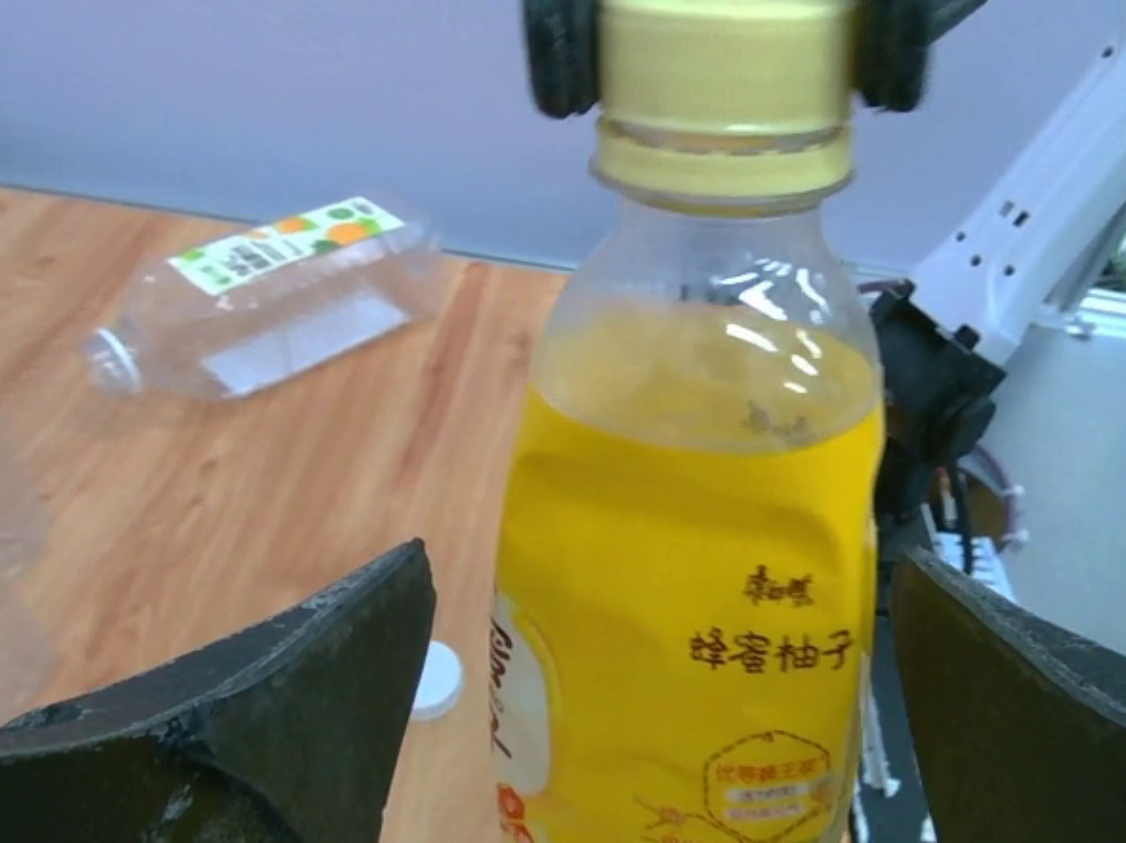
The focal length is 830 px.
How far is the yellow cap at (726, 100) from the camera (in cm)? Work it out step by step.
Actual size ≈ 2.6 cm
Edges: (602, 100), (848, 100)
Size in the image = 848 - 602 = 246 px
Distance = focal length * actual size / size in the image = 830 * 2.6 / 246 = 8.8 cm
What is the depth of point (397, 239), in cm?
55.6
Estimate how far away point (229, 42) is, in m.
0.65
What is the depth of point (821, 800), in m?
0.12
